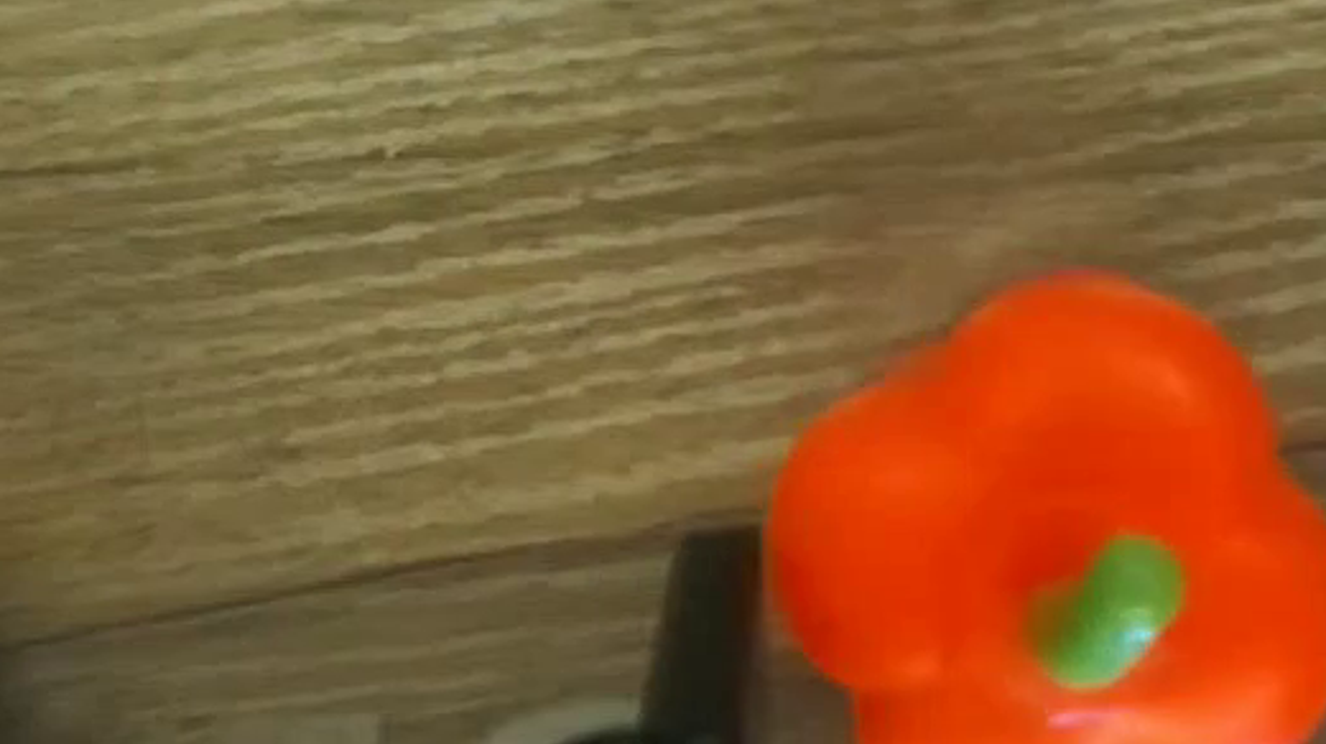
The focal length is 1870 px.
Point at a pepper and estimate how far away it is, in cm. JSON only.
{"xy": [1039, 485], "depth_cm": 16.9}
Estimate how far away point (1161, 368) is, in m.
0.171
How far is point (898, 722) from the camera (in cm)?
17.4
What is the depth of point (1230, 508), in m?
0.170
